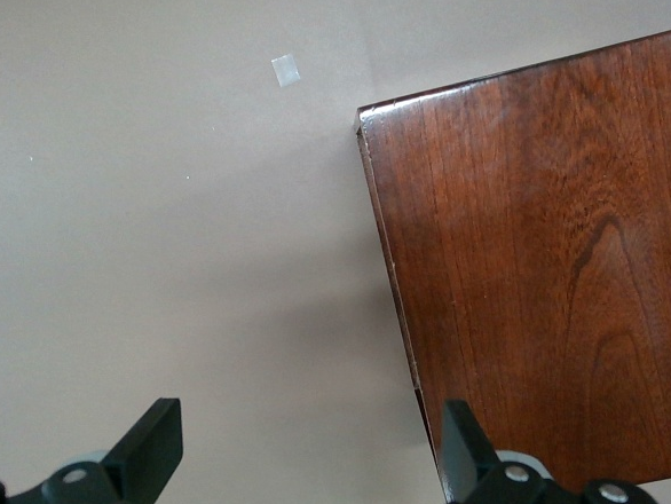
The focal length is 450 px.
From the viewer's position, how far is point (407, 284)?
325 millimetres

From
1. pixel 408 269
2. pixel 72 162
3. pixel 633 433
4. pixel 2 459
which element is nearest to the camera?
pixel 408 269

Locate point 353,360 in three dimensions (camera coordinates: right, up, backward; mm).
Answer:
(23, -137, -565)

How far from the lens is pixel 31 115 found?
0.506 metres

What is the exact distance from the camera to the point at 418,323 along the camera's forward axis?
1.088 feet

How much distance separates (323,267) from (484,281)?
0.816ft

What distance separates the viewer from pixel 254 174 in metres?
0.517

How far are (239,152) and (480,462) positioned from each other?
457 millimetres

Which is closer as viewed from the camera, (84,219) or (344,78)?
(344,78)

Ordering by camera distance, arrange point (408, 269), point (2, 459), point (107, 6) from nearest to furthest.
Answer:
point (408, 269) < point (107, 6) < point (2, 459)

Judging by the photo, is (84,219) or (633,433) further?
(84,219)

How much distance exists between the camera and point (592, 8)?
18.56 inches

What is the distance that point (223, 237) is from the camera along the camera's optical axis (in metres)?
0.533

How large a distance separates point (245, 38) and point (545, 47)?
0.331 meters

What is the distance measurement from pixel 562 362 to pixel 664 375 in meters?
0.081

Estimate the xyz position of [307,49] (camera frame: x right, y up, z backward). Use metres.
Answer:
(-0.031, 0.223, -0.486)

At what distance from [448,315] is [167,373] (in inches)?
15.79

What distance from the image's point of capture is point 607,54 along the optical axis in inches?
11.39

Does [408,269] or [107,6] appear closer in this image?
[408,269]

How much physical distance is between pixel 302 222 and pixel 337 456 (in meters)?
0.319

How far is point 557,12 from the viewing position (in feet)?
1.552

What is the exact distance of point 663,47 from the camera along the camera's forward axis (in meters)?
0.288

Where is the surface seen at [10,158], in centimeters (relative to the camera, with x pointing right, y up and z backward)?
(-37.9, 10.9, -51.7)
